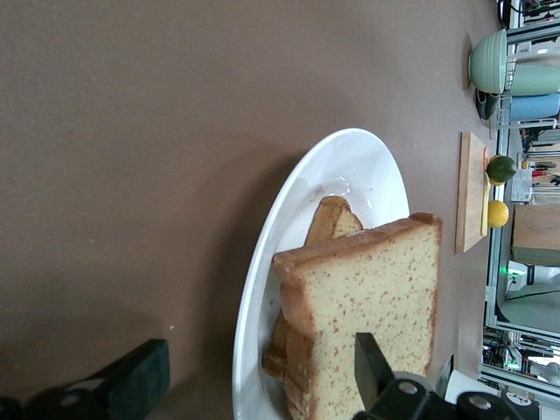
Which side would I find the plate near (351, 165) on relative to my fingers, left or right?
=> Right.
Moving forward 4 cm along where it's aimed, does the hand stay short of the plate near (351, 165)? Answer yes or no.
=> yes
Is the plate near (351, 165) higher or lower than the gripper's aim point in the wrist camera, and by what distance?
=> A correction of 8.8 cm up.
